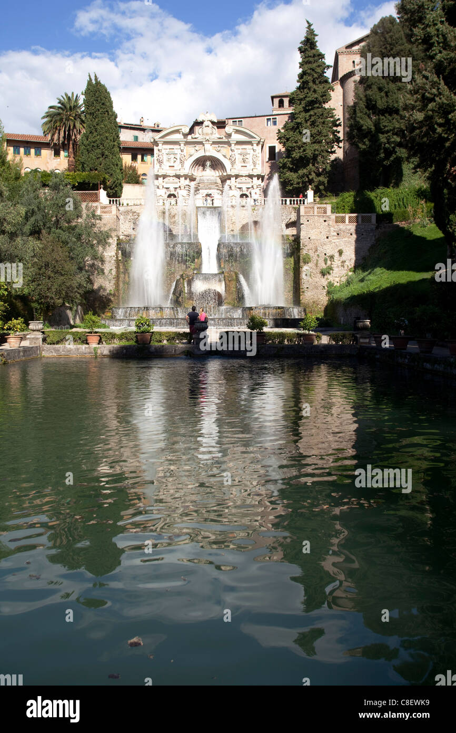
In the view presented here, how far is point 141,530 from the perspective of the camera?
14.7 feet

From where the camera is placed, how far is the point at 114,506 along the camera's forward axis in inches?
196

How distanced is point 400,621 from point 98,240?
105ft

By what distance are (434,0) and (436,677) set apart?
20.2 m

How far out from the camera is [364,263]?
115ft

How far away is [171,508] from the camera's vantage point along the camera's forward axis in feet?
16.1

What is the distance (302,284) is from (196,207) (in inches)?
484

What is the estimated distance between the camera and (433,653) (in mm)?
2986

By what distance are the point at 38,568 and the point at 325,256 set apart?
110ft

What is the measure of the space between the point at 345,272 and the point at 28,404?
92.7 ft

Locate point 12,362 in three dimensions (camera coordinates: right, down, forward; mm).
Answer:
(-6562, -120, 17828)

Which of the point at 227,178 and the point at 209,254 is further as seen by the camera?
the point at 227,178

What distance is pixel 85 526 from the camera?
4.57 metres

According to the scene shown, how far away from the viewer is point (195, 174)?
165 ft

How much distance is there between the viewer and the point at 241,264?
36.0m

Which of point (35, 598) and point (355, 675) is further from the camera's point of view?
point (35, 598)

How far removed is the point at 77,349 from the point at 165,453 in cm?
1428

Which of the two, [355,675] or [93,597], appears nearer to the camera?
[355,675]

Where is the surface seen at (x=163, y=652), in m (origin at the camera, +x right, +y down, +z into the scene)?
(-0.33, 1.46, 2.98)

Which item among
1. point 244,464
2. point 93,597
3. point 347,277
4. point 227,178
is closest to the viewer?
point 93,597

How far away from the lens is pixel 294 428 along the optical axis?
791 centimetres

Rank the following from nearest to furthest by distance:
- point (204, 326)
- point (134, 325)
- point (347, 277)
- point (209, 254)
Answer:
point (204, 326), point (134, 325), point (347, 277), point (209, 254)

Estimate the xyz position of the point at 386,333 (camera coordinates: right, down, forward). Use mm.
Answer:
(6084, -1286, 22469)
